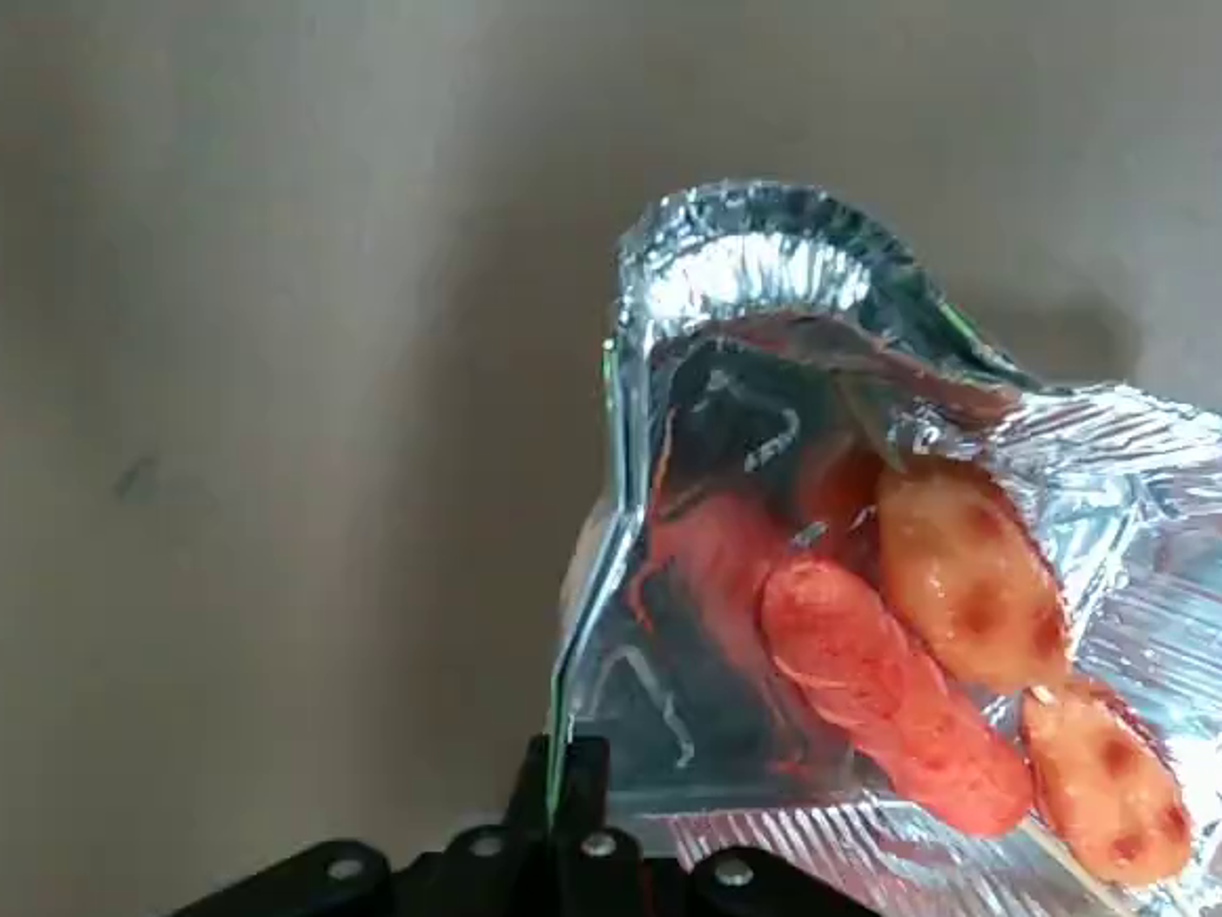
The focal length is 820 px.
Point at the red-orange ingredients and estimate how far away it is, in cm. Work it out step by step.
Location: (892, 663)
Opposite edges: (774, 572), (1005, 832)
Apparent size = sqrt((1005 - 774)^2 + (832 - 572)^2) = 348 px
True size: about 7.1 cm
Depth = focal length * true size / apparent size = 820 * 7.1 / 348 = 16.7 cm
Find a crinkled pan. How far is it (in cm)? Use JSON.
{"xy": [768, 295], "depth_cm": 14.8}
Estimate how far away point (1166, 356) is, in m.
0.230
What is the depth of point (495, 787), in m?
0.285
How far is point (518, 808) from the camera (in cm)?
12.2
